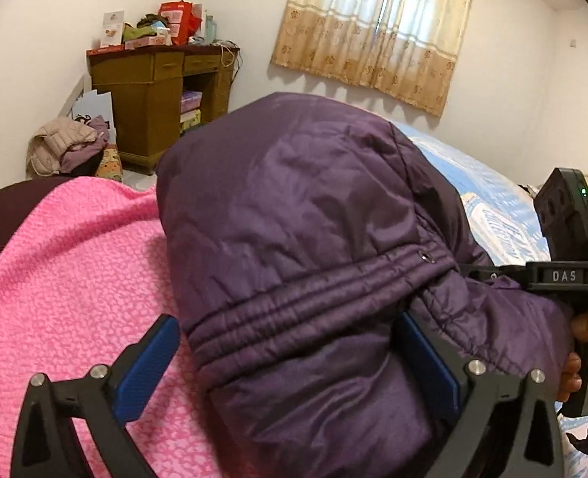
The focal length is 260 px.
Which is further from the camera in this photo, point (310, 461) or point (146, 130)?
point (146, 130)

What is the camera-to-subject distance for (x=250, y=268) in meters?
0.092

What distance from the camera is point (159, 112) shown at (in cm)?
113.8

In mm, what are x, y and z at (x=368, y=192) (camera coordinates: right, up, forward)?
(31, 19, 102)

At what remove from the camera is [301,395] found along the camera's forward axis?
0.246 ft

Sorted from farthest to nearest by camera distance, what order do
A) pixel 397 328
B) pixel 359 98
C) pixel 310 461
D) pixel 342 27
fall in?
pixel 359 98 → pixel 342 27 → pixel 397 328 → pixel 310 461

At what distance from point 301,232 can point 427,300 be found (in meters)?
0.060

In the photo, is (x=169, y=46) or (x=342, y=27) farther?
(x=342, y=27)

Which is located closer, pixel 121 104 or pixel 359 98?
pixel 121 104

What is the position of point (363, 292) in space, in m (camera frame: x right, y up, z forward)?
(0.025, -0.019, 0.088)

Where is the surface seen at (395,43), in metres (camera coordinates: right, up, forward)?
(0.788, 1.470, 1.432)

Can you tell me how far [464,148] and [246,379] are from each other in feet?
8.095

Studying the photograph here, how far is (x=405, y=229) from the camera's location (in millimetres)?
105

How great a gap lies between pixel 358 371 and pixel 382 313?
24 millimetres

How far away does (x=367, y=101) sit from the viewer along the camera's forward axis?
71.01 inches

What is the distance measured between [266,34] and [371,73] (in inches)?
34.32

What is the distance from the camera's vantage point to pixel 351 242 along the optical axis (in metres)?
0.096

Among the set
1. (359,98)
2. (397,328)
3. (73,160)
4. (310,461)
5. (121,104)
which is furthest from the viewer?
(359,98)

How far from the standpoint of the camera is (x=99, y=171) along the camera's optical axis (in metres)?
1.033

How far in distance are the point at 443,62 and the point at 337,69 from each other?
877mm

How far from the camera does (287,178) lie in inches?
4.00

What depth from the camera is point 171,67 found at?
1045mm

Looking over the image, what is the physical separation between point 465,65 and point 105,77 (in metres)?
2.516
